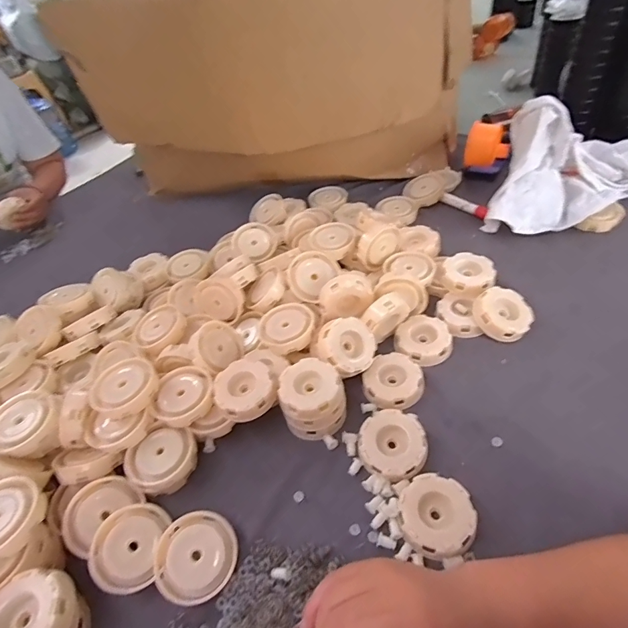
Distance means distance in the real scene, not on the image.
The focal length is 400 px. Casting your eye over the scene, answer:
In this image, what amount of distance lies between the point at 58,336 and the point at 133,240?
0.53 m

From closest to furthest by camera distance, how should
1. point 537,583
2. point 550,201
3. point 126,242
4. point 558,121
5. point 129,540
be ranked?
point 537,583
point 129,540
point 558,121
point 550,201
point 126,242

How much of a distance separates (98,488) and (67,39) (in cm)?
62.6

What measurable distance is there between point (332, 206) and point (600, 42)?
50.0cm

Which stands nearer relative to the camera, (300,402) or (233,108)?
(300,402)

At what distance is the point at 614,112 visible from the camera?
0.71 metres

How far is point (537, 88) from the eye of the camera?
0.92m

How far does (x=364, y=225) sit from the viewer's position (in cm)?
60.1

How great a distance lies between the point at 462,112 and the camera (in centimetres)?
92.7

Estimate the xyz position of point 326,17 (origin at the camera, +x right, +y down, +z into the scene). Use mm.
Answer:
(17, -418, 564)

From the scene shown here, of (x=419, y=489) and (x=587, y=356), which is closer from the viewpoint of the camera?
(x=419, y=489)

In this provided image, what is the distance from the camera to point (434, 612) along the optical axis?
0.23 metres

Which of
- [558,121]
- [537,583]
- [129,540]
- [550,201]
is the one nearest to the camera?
[537,583]

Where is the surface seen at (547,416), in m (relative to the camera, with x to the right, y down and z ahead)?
(0.248, 0.108, 0.426)

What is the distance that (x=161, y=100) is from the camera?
62.1 centimetres

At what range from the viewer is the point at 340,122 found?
660mm

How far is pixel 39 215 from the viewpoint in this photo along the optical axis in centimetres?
81.4

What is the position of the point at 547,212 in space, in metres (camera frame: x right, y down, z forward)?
(0.351, -0.153, 0.603)

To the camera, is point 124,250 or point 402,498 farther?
point 124,250

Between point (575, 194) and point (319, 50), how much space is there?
1.449 ft

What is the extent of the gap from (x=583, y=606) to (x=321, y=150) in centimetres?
65.0

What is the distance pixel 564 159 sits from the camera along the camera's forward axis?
56.7 centimetres

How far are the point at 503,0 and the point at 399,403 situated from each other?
4.379 ft
